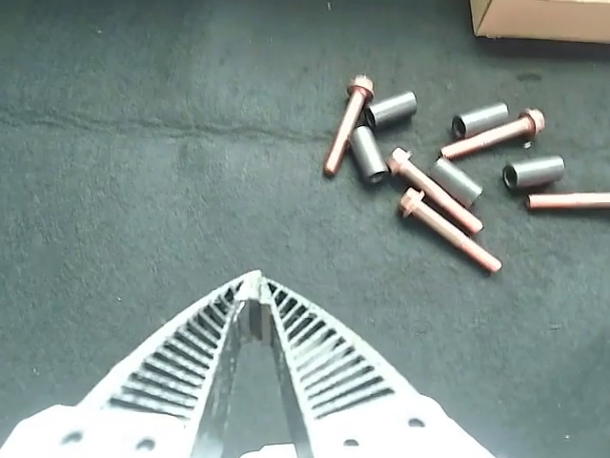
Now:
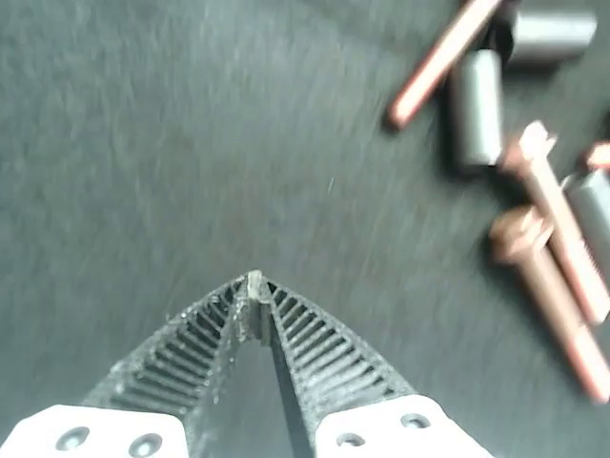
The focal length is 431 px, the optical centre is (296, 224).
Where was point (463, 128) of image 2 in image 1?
[363, 163]
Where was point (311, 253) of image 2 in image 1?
[307, 246]
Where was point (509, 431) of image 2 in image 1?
[443, 304]
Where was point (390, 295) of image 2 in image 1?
[354, 254]
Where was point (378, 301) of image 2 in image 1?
[349, 258]
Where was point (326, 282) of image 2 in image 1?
[319, 257]
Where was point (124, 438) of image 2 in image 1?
on the gripper
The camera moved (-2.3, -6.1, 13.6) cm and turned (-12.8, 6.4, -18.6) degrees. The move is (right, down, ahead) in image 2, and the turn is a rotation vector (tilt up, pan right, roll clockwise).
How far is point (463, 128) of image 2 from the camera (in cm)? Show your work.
Same point in image 1: (363, 163)
Lens distortion: small
Corrected for the turn = (363, 163) rotated by (12.8, -6.4, 18.6) degrees = (350, 81)
Parallax in x = 350 - 463 = -113 px
Pixels from centre = 350 - 296 = 54 px
Depth = (focal length · move right - pixels from centre · move ahead) / parallax = (431 · (-2.3) - 54 · 13.6) / (-113) = (-991.3 - 734.4) / (-113) = -1725.7 / (-113) = 15.3 cm
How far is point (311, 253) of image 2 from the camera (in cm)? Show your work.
Same point in image 1: (307, 246)
Lens distortion: small
Corrected for the turn = (307, 246) rotated by (12.8, -6.4, 18.6) degrees = (267, 145)
Parallax in y = 145 - 253 = -108 px
Pixels from centre = 145 - 224 = -79 px
Depth = (focal length · move down - pixels from centre · move ahead) / parallax = (431 · (-6.1) - (-79) · 13.6) / (-108) = (-2629.1 - (-1074.4)) / (-108) = -1554.7 / (-108) = 14.4 cm
